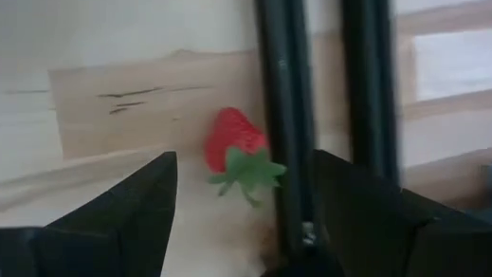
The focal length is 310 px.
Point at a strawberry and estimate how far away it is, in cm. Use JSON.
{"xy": [236, 149], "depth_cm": 14.6}
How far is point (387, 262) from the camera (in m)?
0.065
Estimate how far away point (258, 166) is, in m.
0.149
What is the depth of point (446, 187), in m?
0.192
